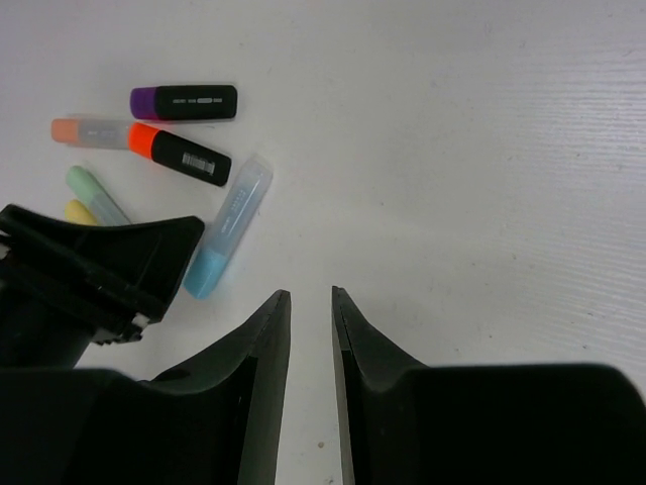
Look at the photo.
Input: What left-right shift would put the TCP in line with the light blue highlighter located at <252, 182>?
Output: Left: 4.6cm.
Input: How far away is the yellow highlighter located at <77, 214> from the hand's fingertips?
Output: Approx. 33.3cm.
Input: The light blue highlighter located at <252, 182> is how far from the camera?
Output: Approx. 28.7cm.
